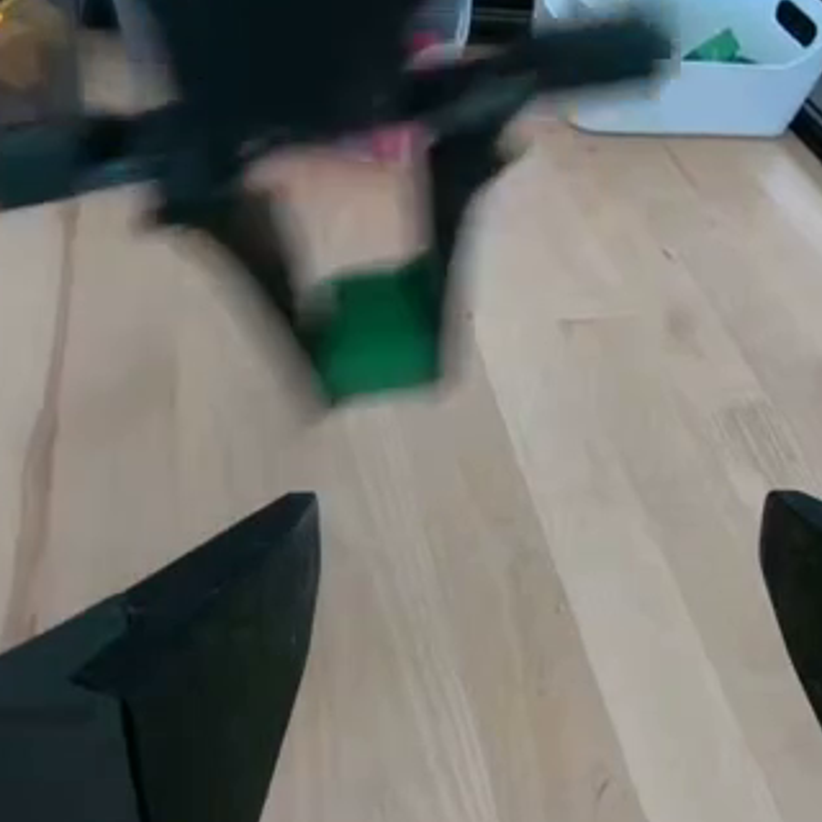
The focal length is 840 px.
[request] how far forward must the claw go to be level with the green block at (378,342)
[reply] About 128 millimeters.
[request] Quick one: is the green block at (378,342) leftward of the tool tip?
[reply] Yep.
